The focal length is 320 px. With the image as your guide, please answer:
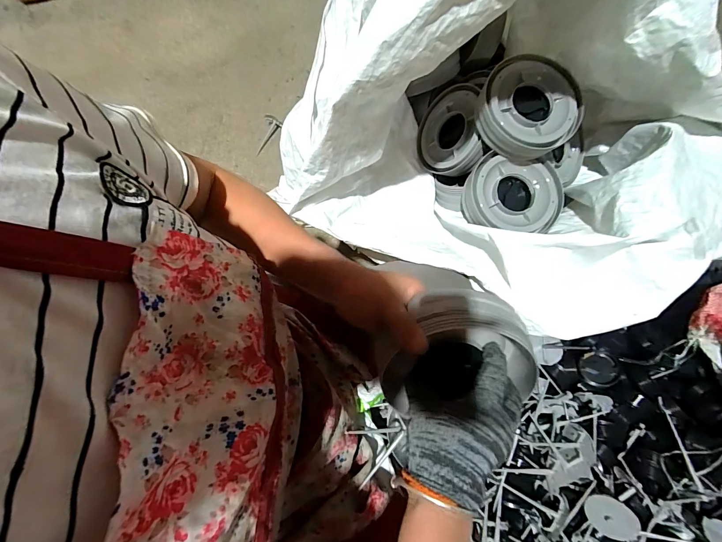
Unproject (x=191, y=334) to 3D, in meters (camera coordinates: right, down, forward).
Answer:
(-0.118, 0.044, 0.221)

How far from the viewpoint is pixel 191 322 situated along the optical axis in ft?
0.723

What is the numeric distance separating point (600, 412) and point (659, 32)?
575mm

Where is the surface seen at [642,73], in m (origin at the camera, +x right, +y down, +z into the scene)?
(0.381, -0.267, 0.429)

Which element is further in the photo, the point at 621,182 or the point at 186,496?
the point at 621,182

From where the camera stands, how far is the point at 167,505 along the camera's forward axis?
0.560 feet

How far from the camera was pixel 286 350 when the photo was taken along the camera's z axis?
0.320 metres

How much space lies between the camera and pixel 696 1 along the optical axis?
1.140 ft

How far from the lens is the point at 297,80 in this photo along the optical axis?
1030 millimetres

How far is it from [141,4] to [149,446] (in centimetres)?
160.1

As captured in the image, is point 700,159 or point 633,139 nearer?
point 700,159

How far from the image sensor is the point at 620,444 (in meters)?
0.567

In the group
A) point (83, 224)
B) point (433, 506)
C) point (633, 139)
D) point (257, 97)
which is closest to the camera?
point (83, 224)

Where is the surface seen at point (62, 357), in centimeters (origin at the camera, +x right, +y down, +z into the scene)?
(-14.1, 4.1, 15.0)

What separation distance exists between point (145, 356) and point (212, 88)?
1148 mm

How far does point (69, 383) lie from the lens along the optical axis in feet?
0.488

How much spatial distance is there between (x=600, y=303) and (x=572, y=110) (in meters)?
0.312

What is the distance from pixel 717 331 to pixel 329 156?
677 millimetres

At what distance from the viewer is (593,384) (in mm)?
620

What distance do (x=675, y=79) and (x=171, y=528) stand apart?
0.690m

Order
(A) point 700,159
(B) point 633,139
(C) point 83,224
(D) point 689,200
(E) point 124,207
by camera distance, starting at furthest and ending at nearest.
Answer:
(B) point 633,139, (A) point 700,159, (D) point 689,200, (E) point 124,207, (C) point 83,224

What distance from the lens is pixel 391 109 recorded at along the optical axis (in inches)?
19.47

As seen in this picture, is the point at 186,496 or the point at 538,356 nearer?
the point at 186,496
